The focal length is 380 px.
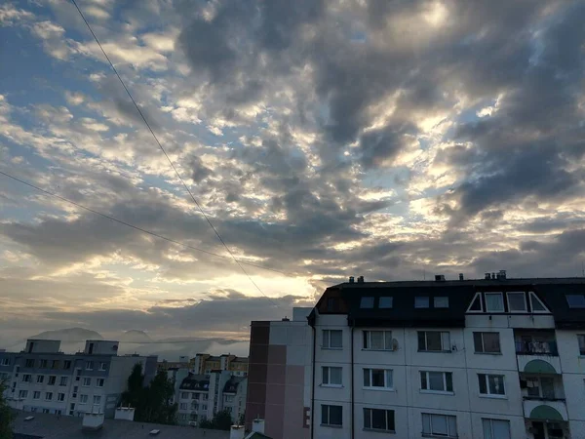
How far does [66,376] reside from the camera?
228 ft

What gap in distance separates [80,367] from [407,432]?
62400mm

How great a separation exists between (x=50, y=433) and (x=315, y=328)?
83.6 feet

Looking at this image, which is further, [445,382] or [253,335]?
[253,335]

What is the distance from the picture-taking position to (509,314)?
30.8m

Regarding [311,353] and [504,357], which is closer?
[504,357]

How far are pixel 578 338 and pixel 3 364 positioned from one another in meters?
96.4

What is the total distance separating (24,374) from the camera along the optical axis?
72.8 metres

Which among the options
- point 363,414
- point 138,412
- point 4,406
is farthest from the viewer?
point 138,412

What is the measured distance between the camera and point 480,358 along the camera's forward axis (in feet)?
101

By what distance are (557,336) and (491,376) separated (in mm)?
5865

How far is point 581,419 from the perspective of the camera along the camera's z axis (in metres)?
27.2

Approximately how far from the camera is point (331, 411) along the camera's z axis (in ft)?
112

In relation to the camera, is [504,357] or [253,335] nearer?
[504,357]

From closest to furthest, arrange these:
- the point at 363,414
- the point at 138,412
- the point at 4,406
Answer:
the point at 4,406 < the point at 363,414 < the point at 138,412

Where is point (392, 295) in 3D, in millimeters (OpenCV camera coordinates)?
(9425, 7126, 35406)

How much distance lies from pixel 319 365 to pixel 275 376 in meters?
4.46

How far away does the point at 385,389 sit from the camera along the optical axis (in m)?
33.0

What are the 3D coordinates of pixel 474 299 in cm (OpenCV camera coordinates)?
(1560, 682, 3222)

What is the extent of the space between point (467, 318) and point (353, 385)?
11.7 metres

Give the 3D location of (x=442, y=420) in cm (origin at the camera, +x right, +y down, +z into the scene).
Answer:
(1221, 1642, 3062)

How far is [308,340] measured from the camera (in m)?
36.3

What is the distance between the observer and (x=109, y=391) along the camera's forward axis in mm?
66188
